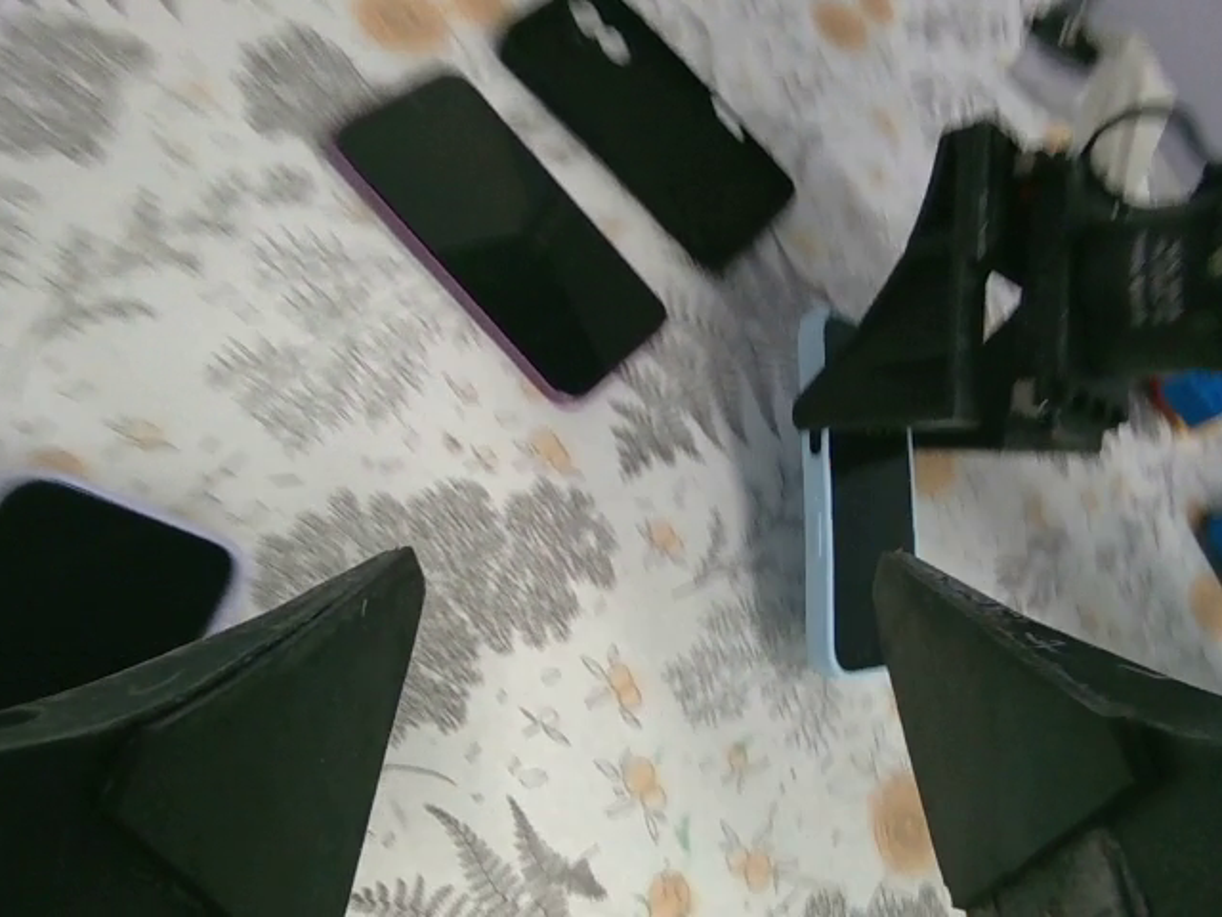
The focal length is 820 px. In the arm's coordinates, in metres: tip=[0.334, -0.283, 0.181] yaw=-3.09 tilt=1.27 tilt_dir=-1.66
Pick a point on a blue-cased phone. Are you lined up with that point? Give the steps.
Blue-cased phone: pixel (862, 482)
Spot straight below the gripper: (450, 672)
Error right in the picture ≈ 0.150 m
Error up in the picture ≈ 0.077 m
Picture right, in the arm's axes = (cos(yaw), sin(yaw)) = (cos(-3.09), sin(-3.09)) = (-0.999, -0.052)
Picture up, in the arm's axes = (-sin(yaw), cos(yaw)) = (0.052, -0.999)
Move = error right × picture right + error up × picture up = 0.150 × (-0.999, -0.052) + 0.077 × (0.052, -0.999) = (-0.146, -0.085) m
New position = tip + move = (0.334, -0.283) + (-0.146, -0.085) = (0.188, -0.368) m
Distance to move = √((-0.146)² + (-0.085)²) = 0.169 m
Lined up (within 0.02 m)? 0.169 ≥ 0.02, so no
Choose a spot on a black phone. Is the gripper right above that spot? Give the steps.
Black phone: pixel (463, 191)
Spot straight below the gripper: (450, 672)
Error right in the picture ≈ -0.015 m
Error up in the picture ≈ 0.189 m
Picture right, in the arm's axes = (cos(yaw), sin(yaw)) = (cos(-3.09), sin(-3.09)) = (-0.999, -0.052)
Picture up, in the arm's axes = (-sin(yaw), cos(yaw)) = (0.052, -0.999)
Move = error right × picture right + error up × picture up = -0.015 × (-0.999, -0.052) + 0.189 × (0.052, -0.999) = (0.025, -0.188) m
New position = tip + move = (0.334, -0.283) + (0.025, -0.188) = (0.359, -0.471) m
Distance to move = √(0.025² + (-0.188)²) = 0.190 m
Lined up (within 0.02 m)? 0.190 ≥ 0.02, so no
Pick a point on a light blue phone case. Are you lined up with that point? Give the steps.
Light blue phone case: pixel (810, 335)
Spot straight below the gripper: (450, 672)
Error right in the picture ≈ 0.125 m
Error up in the picture ≈ 0.137 m
Picture right, in the arm's axes = (cos(yaw), sin(yaw)) = (cos(-3.09), sin(-3.09)) = (-0.999, -0.052)
Picture up, in the arm's axes = (-sin(yaw), cos(yaw)) = (0.052, -0.999)
Move = error right × picture right + error up × picture up = 0.125 × (-0.999, -0.052) + 0.137 × (0.052, -0.999) = (-0.118, -0.143) m
New position = tip + move = (0.334, -0.283) + (-0.118, -0.143) = (0.216, -0.426) m
Distance to move = √((-0.118)² + (-0.143)²) = 0.185 m
Lined up (within 0.02 m)? 0.185 ≥ 0.02, so no
